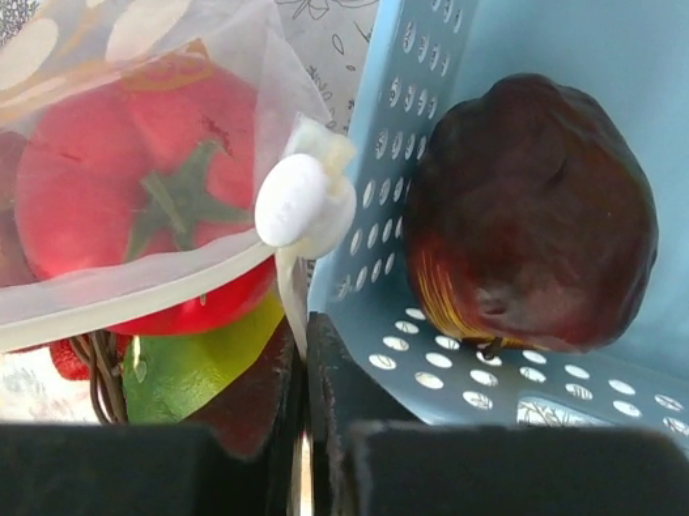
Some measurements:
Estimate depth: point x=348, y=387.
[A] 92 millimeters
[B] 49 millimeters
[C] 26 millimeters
[A]
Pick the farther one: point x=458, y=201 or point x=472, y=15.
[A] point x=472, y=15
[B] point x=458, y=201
[A]
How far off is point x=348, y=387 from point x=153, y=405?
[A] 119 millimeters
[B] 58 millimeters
[A]
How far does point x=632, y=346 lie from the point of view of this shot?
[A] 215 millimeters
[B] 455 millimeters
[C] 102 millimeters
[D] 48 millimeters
[A]
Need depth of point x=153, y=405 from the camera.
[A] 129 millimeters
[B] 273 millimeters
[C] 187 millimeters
[C]
